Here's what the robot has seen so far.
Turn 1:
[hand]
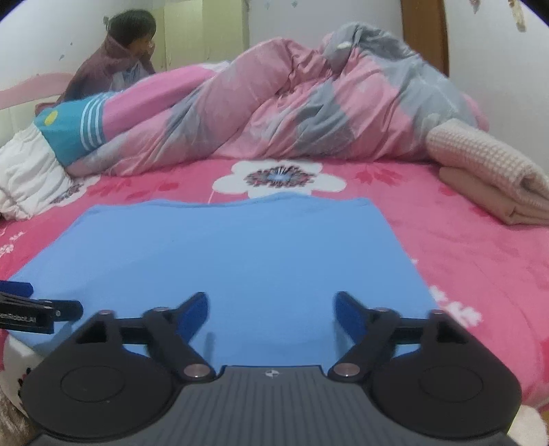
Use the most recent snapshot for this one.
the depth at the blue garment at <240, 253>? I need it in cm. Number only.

24.9

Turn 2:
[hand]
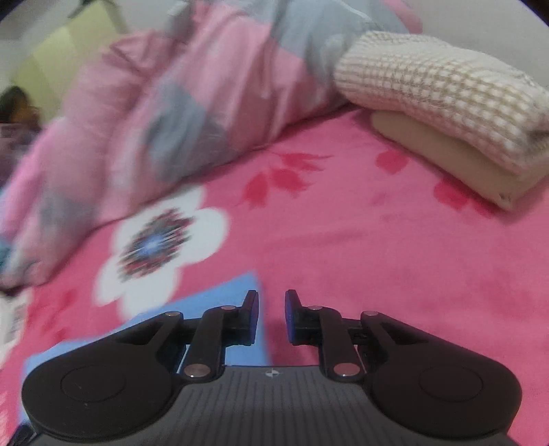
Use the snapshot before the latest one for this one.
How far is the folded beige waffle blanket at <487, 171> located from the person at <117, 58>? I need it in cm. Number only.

121.9

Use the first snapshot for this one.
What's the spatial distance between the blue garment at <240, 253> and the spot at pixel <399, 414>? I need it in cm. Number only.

21.8

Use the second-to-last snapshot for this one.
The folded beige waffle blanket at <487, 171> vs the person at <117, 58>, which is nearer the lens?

folded beige waffle blanket

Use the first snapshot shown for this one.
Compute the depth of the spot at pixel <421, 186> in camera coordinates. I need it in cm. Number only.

42.8

